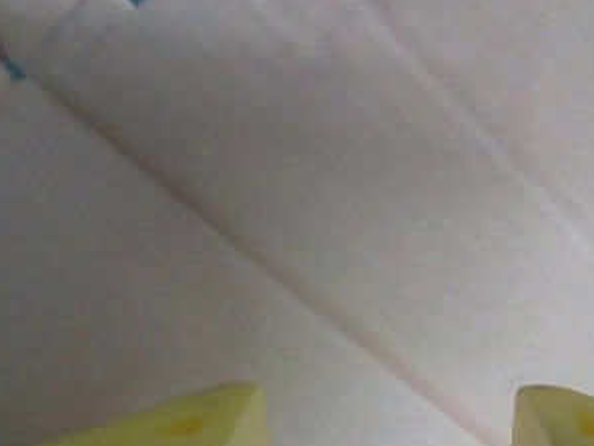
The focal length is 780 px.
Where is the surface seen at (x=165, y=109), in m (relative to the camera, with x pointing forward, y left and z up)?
(0.098, 0.016, 0.014)

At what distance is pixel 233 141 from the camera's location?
101 millimetres

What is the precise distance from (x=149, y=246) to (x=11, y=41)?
3.0cm

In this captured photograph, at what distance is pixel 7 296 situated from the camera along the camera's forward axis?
3.85 inches

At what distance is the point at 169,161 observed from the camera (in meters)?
0.101

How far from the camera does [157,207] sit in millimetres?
102

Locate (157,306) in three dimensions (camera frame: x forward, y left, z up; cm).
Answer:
(10.5, 1.8, -1.0)

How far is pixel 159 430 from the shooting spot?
0.266 feet

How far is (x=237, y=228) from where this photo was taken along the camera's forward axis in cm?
10.6

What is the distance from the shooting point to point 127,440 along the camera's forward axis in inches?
3.12

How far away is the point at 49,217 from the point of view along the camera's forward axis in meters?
0.098

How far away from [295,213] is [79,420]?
0.037 meters

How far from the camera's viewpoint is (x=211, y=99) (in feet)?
0.323

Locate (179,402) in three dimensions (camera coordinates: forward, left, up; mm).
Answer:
(87, 12, -19)
